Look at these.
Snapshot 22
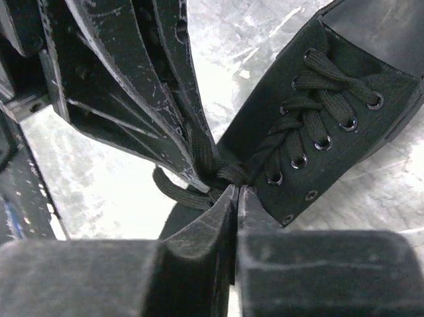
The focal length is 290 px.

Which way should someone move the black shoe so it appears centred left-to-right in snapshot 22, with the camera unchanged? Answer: left
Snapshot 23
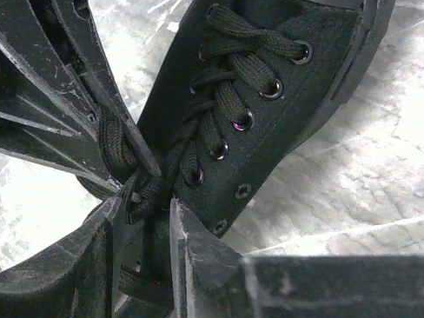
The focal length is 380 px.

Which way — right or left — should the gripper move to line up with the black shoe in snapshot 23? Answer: right
